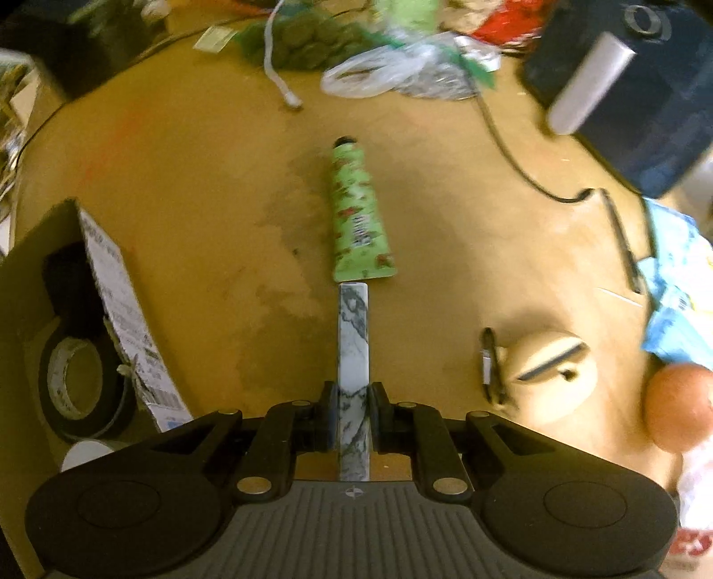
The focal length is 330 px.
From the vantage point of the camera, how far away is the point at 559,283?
216 mm

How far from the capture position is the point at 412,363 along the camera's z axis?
0.177 meters

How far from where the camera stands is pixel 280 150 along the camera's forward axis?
0.198 m

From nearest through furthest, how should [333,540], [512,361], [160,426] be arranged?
[333,540] < [160,426] < [512,361]

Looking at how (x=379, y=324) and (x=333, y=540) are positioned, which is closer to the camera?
(x=333, y=540)

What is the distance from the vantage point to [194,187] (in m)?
0.179

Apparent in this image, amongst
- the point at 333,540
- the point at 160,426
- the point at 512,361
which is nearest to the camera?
the point at 333,540

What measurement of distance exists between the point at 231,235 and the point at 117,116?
0.185 m

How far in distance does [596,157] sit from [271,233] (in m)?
0.316

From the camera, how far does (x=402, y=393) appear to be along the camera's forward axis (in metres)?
0.172

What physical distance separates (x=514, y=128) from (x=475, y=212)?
0.128 metres

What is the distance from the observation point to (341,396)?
117 millimetres

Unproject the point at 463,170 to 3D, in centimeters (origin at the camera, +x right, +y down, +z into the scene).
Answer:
(7.7, -10.8, 22.6)

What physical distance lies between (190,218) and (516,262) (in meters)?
0.214

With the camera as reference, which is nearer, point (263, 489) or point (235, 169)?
point (263, 489)

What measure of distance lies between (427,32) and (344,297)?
304 millimetres

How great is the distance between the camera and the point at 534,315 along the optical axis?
204 mm

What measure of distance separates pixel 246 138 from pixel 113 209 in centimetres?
10.5

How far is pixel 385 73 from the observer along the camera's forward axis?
231mm

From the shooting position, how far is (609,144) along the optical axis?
0.233m

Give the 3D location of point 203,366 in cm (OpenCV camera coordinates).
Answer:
(-8.1, 2.7, 15.6)

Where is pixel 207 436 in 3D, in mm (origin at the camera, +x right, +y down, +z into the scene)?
(-37, 30, 71)

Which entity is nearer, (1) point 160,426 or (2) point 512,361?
(1) point 160,426
